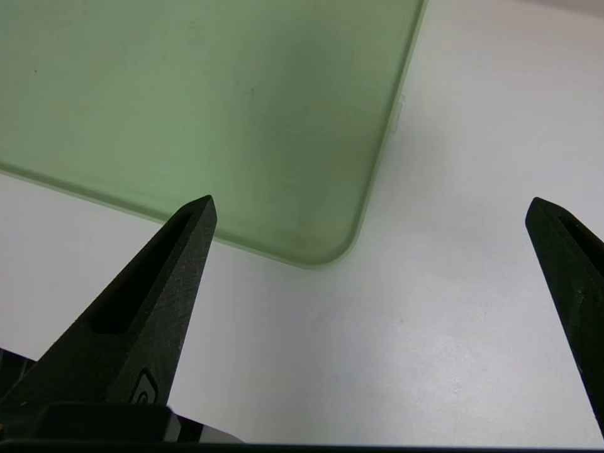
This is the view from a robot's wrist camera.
The spot at <329, 370> lies at roughly 30.2 cm from the camera.
Looking through the camera, the spot at <589, 31> is about 27.2 cm away.
The actual distance between the spot at <158, 148> and the spot at <501, 202> is close to 26.3 cm.
Of the spot at <59, 88> and the spot at <596, 210>, the one sitting further away is the spot at <59, 88>.
The spot at <501, 202> lies at roughly 28.1 cm from the camera.
The spot at <134, 23> lies at roughly 33.5 cm from the camera.
